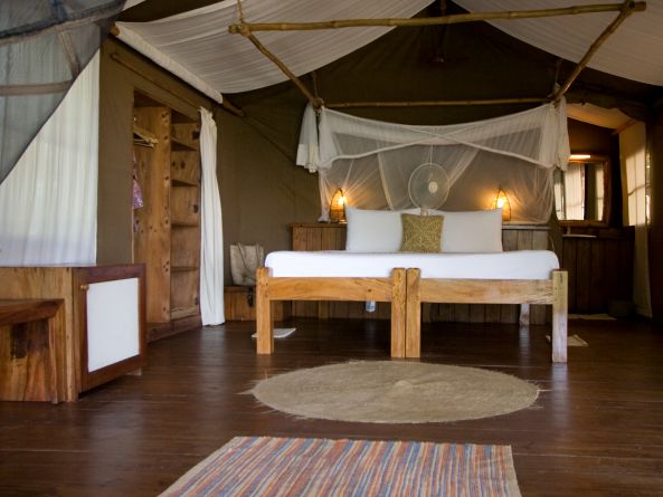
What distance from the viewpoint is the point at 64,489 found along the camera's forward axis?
1558mm

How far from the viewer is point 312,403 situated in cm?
237

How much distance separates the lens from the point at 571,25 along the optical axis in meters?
4.10

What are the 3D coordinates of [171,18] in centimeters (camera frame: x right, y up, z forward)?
(-93, 135, 356)

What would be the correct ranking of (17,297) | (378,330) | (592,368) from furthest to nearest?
(378,330) > (592,368) > (17,297)

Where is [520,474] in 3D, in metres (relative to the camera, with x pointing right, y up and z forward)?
(0.51, -0.61, 1.57)

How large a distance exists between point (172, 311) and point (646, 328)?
381 centimetres

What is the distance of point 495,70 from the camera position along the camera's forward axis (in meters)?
5.82

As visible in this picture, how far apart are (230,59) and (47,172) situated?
70.6 inches

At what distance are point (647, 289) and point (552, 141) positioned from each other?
1706 millimetres

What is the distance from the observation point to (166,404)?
2.40 metres

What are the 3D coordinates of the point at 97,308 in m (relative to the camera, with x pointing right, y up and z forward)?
(-1.00, -0.26, 2.64)

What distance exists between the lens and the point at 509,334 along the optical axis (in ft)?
14.2

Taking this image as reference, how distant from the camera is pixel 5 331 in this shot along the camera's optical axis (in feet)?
8.15

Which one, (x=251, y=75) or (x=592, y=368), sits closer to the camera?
(x=592, y=368)

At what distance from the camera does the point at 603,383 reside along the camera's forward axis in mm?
2672

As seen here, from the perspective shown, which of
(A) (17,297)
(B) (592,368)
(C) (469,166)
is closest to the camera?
(A) (17,297)

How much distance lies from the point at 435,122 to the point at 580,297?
2.37 meters

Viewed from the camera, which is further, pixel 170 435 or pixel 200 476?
pixel 170 435

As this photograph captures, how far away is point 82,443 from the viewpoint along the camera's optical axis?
194 centimetres

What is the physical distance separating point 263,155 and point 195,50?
189cm

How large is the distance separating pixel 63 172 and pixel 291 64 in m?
2.18

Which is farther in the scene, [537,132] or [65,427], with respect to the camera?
[537,132]
